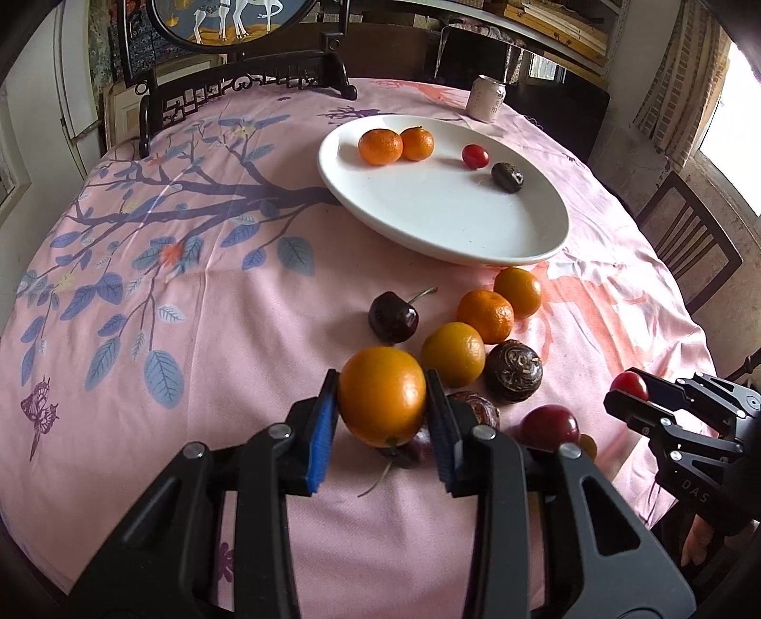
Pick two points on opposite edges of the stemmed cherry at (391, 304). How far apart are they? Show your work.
Real size ≈ 2.7 cm
Opposite edges: (377, 297), (418, 319)
Size in the image = √((418 − 377)² + (319 − 297)²) = 47 px
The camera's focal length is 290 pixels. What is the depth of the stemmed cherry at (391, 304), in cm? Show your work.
Distance = focal length × real size / size in the image = 290 × 2.7 / 47 = 16.7 cm
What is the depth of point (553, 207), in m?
0.26
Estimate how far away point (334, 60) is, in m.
0.40
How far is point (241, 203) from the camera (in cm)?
23.7
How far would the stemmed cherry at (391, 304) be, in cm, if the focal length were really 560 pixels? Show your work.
Distance = focal length × real size / size in the image = 560 × 2.7 / 47 = 32.2 cm
